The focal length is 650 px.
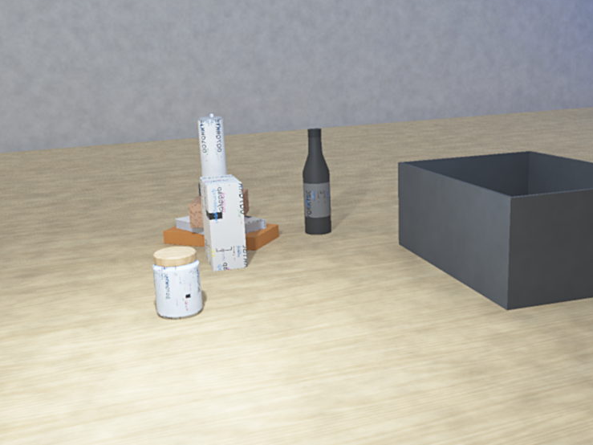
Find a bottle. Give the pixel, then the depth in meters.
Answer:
(316, 187), 1.423 meters

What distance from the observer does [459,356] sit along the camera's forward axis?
2.713 feet

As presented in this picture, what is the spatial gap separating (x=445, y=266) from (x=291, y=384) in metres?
0.474

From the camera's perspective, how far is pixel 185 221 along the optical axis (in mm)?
1423

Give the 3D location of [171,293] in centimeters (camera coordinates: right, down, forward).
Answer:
(-18.8, 10.6, 97.8)

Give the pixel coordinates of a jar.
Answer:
(177, 282)

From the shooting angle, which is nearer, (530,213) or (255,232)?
(530,213)

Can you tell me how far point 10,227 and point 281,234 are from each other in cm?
72.1

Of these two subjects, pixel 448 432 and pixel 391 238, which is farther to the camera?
pixel 391 238

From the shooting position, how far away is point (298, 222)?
1.578m

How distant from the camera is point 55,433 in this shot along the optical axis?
69.1cm

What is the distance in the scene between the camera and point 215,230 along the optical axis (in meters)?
1.204

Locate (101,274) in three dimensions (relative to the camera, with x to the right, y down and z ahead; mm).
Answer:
(-369, 98, 1236)

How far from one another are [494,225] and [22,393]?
2.245ft

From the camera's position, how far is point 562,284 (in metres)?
0.984

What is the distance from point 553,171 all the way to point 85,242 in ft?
3.324

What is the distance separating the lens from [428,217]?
1197mm

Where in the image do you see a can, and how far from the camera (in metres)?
[212,146], 1.367 metres

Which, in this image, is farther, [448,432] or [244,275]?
[244,275]

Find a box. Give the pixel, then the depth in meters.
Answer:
[223, 222], 1.204 meters

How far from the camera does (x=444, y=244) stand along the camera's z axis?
1.143m
